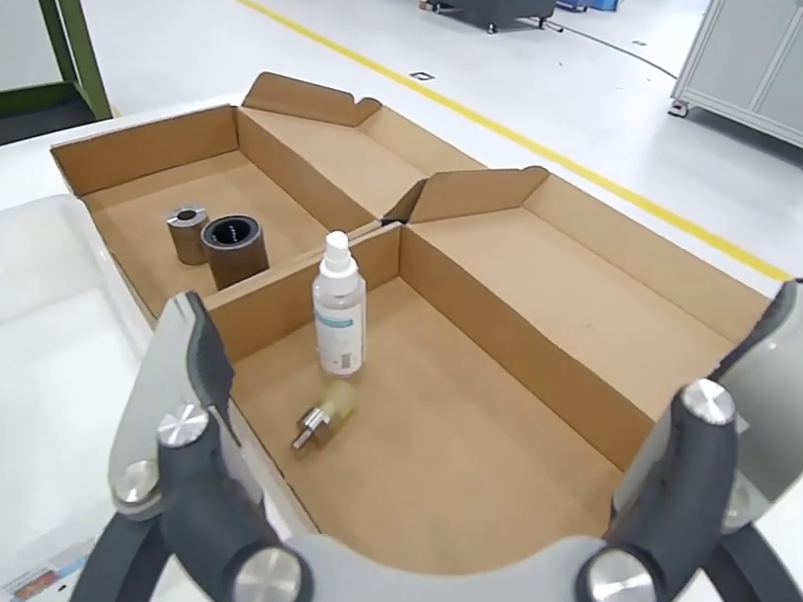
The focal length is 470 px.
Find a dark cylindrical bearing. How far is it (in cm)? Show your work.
Position in the image: (233, 238)
Edge pixels: (206, 258), (262, 239)
Apparent size = √((262 - 206)² + (258 - 239)²) = 59 px
Actual size ≈ 5.0 cm
Distance from the camera = focal length · actual size / apparent size = 470 · 5.0 / 59 = 39.8 cm
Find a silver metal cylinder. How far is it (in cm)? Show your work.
Position in the image: (186, 224)
Edge pixels: (187, 206), (187, 264)
Apparent size = 264 - 206 = 58 px
Actual size ≈ 5.8 cm
Distance from the camera = focal length · actual size / apparent size = 470 · 5.8 / 58 = 47.0 cm
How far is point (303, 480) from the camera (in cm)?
33.3
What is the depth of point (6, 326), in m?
0.40
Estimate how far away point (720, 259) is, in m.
1.63
